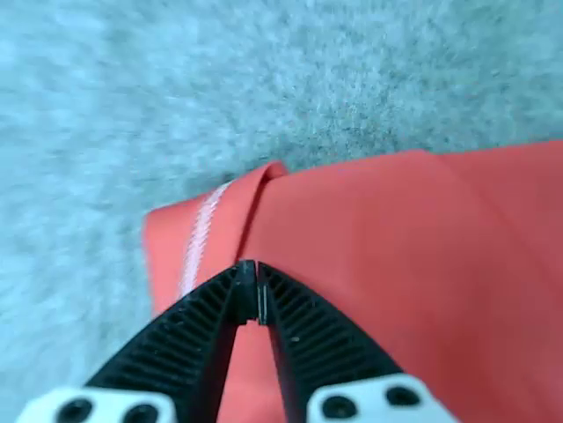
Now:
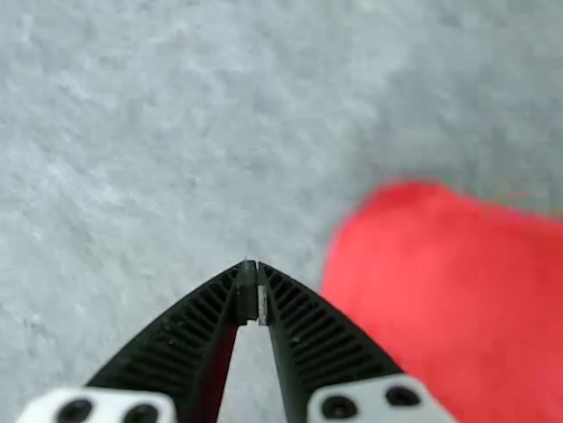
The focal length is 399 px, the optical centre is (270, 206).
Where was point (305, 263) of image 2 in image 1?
[93, 258]
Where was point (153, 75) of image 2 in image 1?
out of view
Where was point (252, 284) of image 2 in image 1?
on the gripper
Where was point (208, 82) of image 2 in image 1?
out of view
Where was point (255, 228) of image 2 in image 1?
[17, 234]
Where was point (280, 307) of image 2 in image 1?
on the gripper
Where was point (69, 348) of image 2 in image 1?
out of view
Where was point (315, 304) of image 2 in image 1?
on the gripper
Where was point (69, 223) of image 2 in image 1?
out of view
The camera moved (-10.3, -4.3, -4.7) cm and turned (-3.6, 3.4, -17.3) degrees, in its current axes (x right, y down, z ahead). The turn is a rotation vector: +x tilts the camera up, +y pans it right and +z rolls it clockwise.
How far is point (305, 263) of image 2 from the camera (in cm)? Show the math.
In image 1: (93, 258)
Lens distortion: small
With the camera's turn undone = (93, 258) rotated by (3.6, -3.4, 17.3) degrees = (61, 174)
Shift in x = 61 − 305 = -244 px
Pixels from centre = 61 − 270 = -209 px
Depth = (focal length × move right − pixels from centre × move ahead) / shift = (399 × (-10.3) − (-209) × (-4.7)) / (-244) = (-4109.7 − 982.3) / (-244) = -5092 / (-244) = 20.9 cm
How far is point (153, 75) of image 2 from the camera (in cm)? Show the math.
In image 1: out of view, so can't triangulate
Depth by eye ≈ 18.9 cm
